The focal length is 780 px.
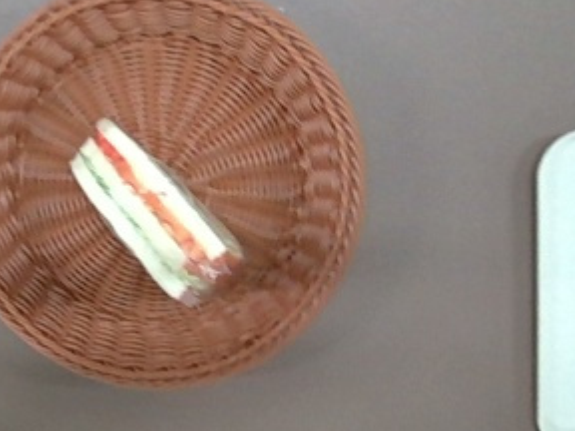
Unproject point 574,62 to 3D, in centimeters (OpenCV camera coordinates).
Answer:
(21.2, -11.4, 62.7)

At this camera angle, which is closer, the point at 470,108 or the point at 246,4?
the point at 246,4

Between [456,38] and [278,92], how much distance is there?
14.2 cm

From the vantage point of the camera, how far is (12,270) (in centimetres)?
55.7

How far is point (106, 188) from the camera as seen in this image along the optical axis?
0.526 m

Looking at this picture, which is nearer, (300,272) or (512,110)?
(300,272)

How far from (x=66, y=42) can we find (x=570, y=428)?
509 millimetres

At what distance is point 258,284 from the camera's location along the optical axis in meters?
0.601

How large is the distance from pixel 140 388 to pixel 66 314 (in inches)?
3.17

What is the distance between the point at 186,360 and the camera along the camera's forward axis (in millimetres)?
577

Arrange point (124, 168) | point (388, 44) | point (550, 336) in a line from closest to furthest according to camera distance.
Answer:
point (124, 168)
point (388, 44)
point (550, 336)

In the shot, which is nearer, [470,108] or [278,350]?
[278,350]

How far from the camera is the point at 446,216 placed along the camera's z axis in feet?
2.073

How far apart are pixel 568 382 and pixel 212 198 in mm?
331

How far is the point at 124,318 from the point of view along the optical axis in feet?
1.944

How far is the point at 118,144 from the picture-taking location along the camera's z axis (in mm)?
534

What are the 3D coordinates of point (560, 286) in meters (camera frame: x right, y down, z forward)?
(0.214, 0.058, 0.652)

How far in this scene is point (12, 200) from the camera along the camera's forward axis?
568 millimetres

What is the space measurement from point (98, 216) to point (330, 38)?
0.719ft

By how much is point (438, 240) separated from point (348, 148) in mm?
129

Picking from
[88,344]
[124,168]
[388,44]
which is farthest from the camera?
[388,44]

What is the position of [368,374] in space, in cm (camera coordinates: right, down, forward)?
(6.4, 13.1, 64.3)

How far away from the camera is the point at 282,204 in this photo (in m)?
0.598
